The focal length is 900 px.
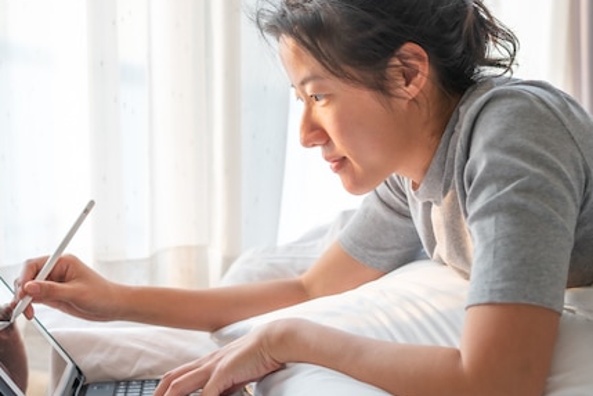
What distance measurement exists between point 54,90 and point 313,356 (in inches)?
33.8

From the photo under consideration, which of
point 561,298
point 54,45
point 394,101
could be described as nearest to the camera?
point 561,298

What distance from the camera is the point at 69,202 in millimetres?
1689

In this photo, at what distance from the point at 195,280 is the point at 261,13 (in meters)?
0.82

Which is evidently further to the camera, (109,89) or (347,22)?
(109,89)

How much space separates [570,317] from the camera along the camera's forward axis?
3.39ft

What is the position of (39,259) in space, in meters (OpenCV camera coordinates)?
(-0.34, 0.08, 1.19)

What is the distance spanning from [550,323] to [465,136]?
0.79ft

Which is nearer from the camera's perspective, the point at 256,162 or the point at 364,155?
the point at 364,155

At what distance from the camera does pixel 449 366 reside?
93 cm

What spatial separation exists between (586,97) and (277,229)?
2.34ft

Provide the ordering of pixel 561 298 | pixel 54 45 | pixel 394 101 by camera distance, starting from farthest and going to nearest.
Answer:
pixel 54 45 → pixel 394 101 → pixel 561 298

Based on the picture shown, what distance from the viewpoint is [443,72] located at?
3.64 feet

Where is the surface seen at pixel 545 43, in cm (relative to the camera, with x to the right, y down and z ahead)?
(56, -35, 207)

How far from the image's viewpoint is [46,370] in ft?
3.47

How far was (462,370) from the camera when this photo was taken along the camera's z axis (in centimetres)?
92

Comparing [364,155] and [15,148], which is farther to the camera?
[15,148]

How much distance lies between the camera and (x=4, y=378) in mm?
927

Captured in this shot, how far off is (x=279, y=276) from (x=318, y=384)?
19.5 inches

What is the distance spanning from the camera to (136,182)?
5.75ft

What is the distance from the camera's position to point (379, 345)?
1004 mm

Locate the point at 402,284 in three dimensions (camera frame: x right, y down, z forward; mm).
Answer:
(143, 116, 1231)

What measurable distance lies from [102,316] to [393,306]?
0.39 metres
